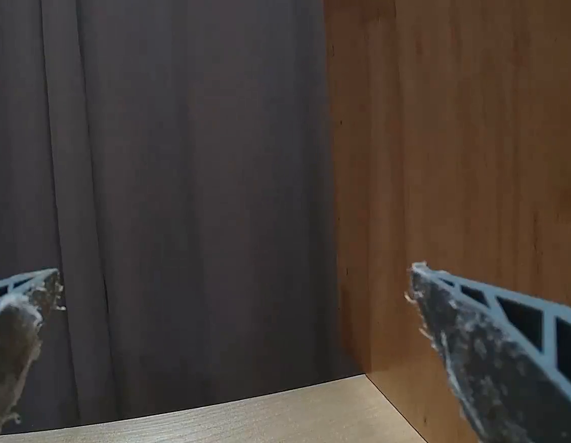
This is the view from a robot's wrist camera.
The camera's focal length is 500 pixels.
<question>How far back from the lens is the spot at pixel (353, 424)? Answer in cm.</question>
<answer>42.0 cm, roughly.</answer>
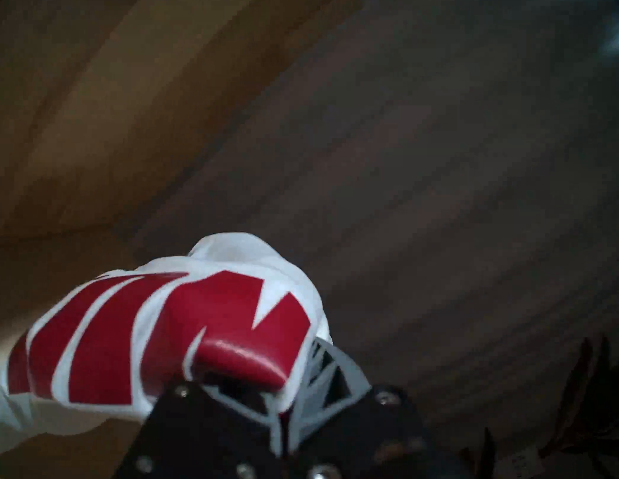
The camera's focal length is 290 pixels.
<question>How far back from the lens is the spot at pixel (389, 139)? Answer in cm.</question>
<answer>77.7 cm, roughly.</answer>
